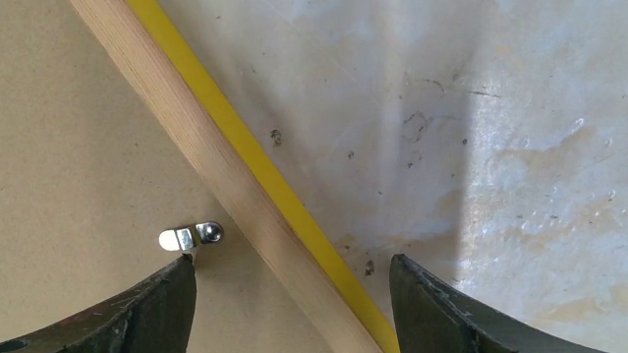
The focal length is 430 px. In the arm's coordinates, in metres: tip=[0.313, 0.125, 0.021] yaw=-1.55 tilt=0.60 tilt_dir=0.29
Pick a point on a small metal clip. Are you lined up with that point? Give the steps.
Small metal clip: pixel (177, 240)
Where the gripper would land if lowered vertically: (292, 264)
Gap right in the picture: about -0.044 m
Gap up in the picture: about 0.005 m
Picture right, in the arm's axes = (cos(yaw), sin(yaw)) = (cos(-1.55), sin(-1.55)) = (0.021, -1.000)
Picture up, in the arm's axes = (-sin(yaw), cos(yaw)) = (1.000, 0.021)
Move = gap right * picture right + gap up * picture up = -0.044 * (0.021, -1.000) + 0.005 * (1.000, 0.021) = (0.004, 0.044) m
Goal = tip + move = (0.313, 0.125) + (0.004, 0.044) = (0.317, 0.169) m
Length of the move = sqrt(0.004^2 + 0.044^2) = 0.044 m
Lined up (within 0.02 m)? 0.044 >= 0.02, so no
